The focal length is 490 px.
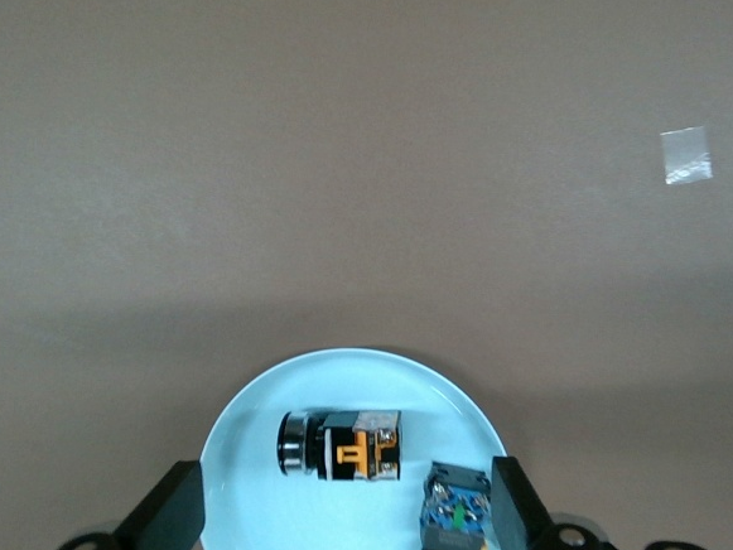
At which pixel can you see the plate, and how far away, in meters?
(245, 479), 0.295 meters

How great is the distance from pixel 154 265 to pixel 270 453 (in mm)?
134

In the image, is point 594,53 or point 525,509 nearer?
point 525,509

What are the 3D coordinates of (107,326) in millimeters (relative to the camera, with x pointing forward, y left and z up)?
(306, 161, -32)

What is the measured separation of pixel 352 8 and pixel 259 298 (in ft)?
0.582

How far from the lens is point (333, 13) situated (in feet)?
0.933

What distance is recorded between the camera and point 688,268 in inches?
10.65

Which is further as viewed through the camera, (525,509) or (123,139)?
(123,139)

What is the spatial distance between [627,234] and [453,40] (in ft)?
0.486

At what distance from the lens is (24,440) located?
1.033 ft

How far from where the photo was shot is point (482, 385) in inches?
11.21

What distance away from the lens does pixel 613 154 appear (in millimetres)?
272

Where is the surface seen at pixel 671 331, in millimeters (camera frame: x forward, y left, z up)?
(273, -175, -32)

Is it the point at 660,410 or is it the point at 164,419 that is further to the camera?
the point at 164,419

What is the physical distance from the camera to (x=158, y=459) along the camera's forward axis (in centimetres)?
30.7

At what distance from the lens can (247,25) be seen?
290 millimetres

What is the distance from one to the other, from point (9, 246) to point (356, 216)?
21.9 centimetres

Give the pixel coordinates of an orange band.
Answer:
(343, 452)

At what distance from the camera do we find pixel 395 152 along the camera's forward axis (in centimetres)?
28.4
